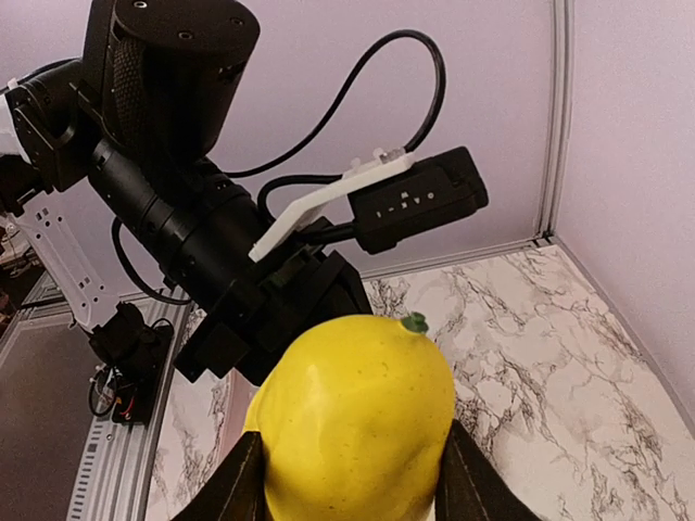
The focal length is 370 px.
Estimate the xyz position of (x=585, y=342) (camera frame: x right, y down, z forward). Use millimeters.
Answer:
(357, 123, 451)

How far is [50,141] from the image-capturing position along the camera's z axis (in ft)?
0.473

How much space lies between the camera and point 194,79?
110 mm

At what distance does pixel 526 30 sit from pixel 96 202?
0.826 meters

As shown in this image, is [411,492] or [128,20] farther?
[128,20]

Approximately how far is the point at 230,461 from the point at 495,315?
0.531 m

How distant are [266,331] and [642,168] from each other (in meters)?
0.548

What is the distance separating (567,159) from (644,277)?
0.872ft

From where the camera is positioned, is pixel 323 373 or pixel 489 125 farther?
pixel 489 125

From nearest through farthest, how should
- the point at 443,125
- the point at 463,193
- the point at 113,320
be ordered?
the point at 463,193 < the point at 113,320 < the point at 443,125

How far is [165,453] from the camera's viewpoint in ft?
1.390

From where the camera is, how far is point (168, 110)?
117mm

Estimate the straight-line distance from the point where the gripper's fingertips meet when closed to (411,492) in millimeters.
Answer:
27

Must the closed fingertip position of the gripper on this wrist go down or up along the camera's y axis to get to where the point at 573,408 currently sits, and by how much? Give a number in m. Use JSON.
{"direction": "down", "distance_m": 0.138}

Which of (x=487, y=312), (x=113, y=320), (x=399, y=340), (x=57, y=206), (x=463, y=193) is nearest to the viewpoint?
(x=399, y=340)

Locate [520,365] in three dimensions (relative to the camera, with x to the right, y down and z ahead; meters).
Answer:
(0.247, 0.146, 0.452)

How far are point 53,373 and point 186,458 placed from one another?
0.385 m

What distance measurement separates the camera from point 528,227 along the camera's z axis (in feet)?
2.307

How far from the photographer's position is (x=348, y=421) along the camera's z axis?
68 millimetres

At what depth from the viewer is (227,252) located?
157 millimetres

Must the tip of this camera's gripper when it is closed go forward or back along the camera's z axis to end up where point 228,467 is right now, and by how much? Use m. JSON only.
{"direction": "back", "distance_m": 0.023}

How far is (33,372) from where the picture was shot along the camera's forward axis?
22.26 inches

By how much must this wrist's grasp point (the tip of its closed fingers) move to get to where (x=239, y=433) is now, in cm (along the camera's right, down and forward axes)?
(-13.1, 17.9, 34.8)

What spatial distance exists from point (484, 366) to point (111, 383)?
56.8 cm

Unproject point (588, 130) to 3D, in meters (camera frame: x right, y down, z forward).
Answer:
(0.417, -0.212, 0.506)

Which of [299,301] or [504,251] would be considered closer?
[299,301]

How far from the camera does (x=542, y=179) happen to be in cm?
64.2
